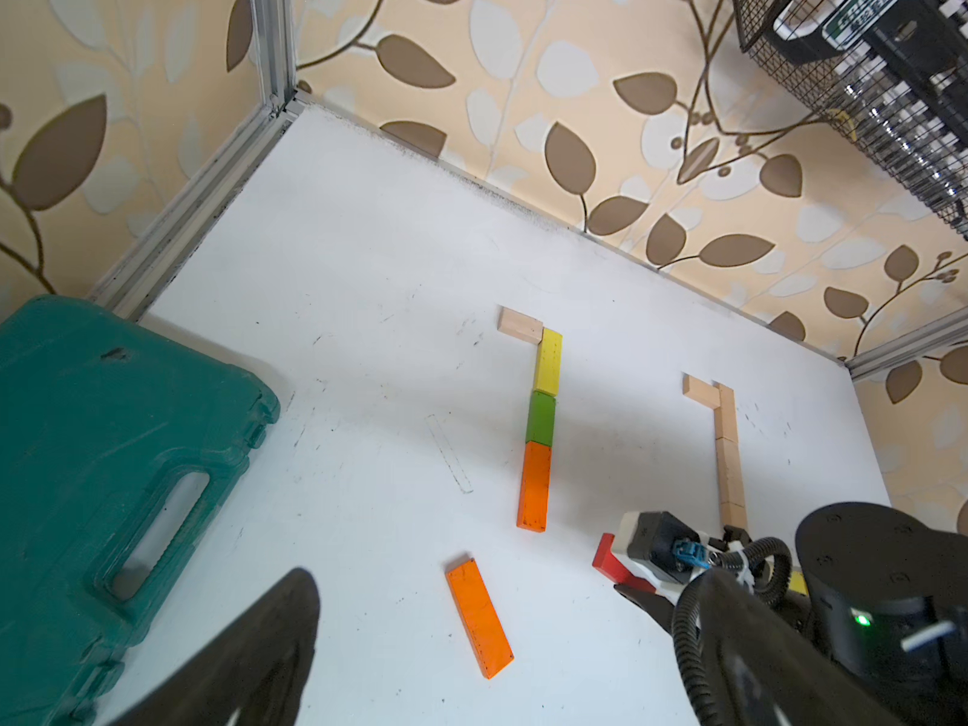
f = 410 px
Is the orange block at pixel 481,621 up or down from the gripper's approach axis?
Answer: Down
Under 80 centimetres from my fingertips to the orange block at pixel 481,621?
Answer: Yep
